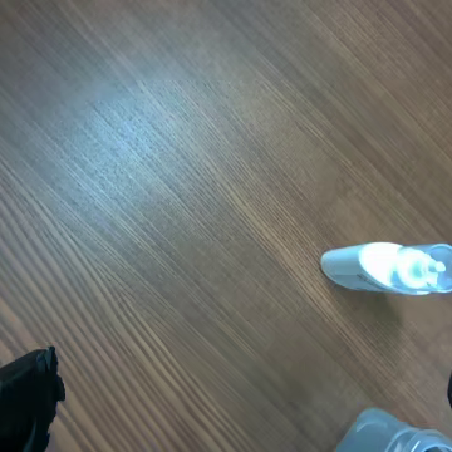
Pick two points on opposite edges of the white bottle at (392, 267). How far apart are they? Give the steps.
Actual span ≈ 3.3 cm
Endpoints: (392, 291), (393, 243)
Apparent span = sqrt((393 - 392)^2 + (291 - 243)^2) = 48 px
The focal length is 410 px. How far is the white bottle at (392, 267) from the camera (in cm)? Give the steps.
Depth = focal length * actual span / apparent span = 410 * 3.3 / 48 = 28.2 cm
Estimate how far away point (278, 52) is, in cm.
39.8
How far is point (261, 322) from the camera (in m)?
0.36
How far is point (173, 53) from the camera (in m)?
0.38
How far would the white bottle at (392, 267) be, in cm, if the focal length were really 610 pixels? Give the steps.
Depth = focal length * actual span / apparent span = 610 * 3.3 / 48 = 41.9 cm
